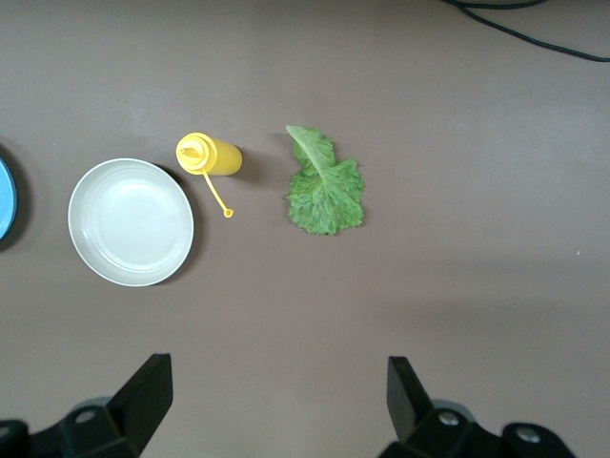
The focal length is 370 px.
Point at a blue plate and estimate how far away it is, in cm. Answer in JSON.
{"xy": [7, 185], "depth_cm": 57.0}
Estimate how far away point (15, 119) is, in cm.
57.2
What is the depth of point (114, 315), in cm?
61.0
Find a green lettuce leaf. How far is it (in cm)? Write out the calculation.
Position in the image: (327, 188)
Opposite edges: (324, 137), (326, 234)
Span in the image = sqrt((326 - 324)**2 + (234 - 137)**2) = 97 px
Physical span ~ 14.3 cm
Distance = focal length * physical span / span in the image = 370 * 14.3 / 97 = 54.5 cm
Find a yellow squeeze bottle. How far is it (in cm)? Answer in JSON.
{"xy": [202, 155], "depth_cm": 41.2}
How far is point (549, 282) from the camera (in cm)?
55.6
